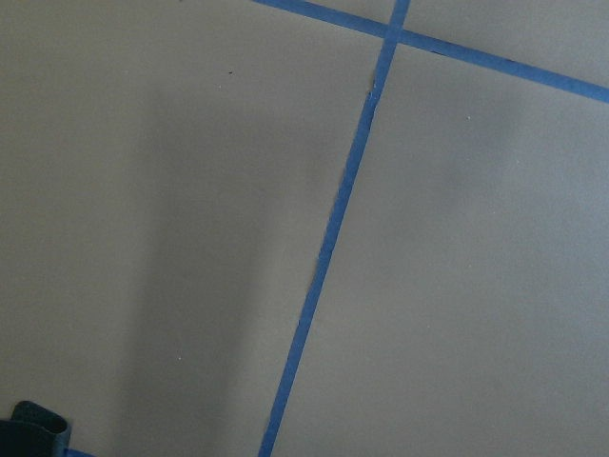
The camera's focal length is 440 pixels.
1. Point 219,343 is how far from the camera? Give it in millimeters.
358
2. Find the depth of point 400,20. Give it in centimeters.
32.8
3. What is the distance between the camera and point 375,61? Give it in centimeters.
33.2
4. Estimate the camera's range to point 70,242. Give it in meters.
0.355
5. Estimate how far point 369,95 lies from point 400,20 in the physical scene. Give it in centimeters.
5.9
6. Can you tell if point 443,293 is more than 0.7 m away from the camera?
no
